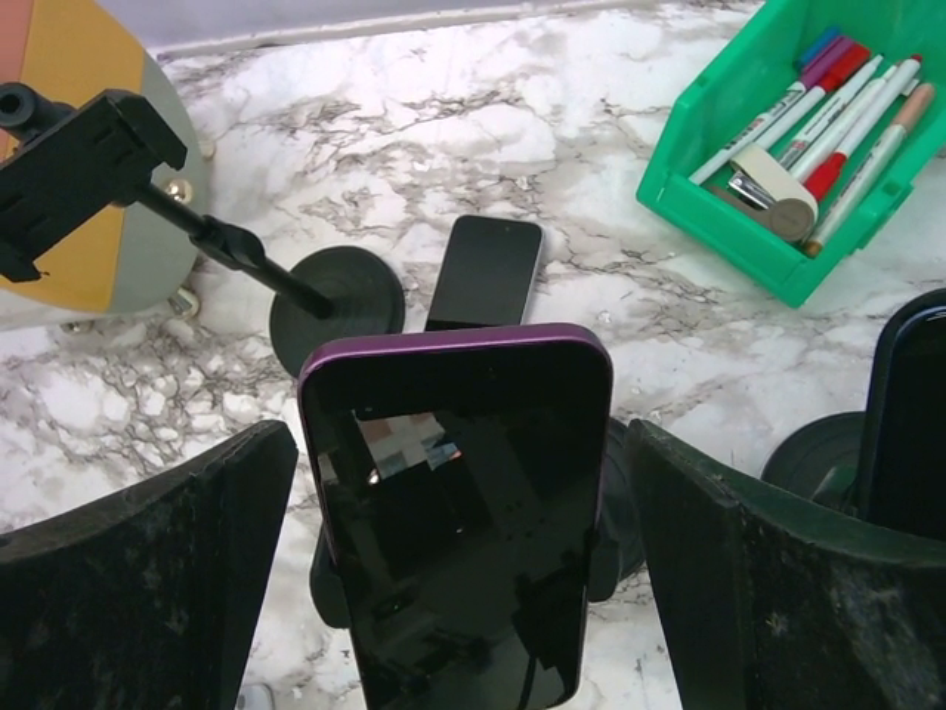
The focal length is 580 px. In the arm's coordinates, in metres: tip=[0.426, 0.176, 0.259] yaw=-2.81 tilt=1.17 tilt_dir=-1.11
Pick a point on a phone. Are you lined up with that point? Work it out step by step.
Phone: at (454, 503)
Going straight down, the gripper lands at: (454, 435)
Offset right in the picture ≈ 0.000 m
Offset up in the picture ≈ -0.017 m
Picture right, in the arm's axes = (cos(yaw), sin(yaw)) = (cos(-2.81), sin(-2.81)) = (-0.946, -0.326)
Picture up, in the arm's axes = (-sin(yaw), cos(yaw)) = (0.326, -0.946)
Move = offset right · picture right + offset up · picture up = 0.000 · (-0.946, -0.326) + (-0.017) · (0.326, -0.946) = (-0.006, 0.016) m
New position = tip + move = (0.426, 0.176) + (-0.006, 0.016) = (0.420, 0.192) m
Length of the move = √((-0.006)² + 0.016²) = 0.017 m
Lined up (within 0.02 m)? 0.017 < 0.02, so yes
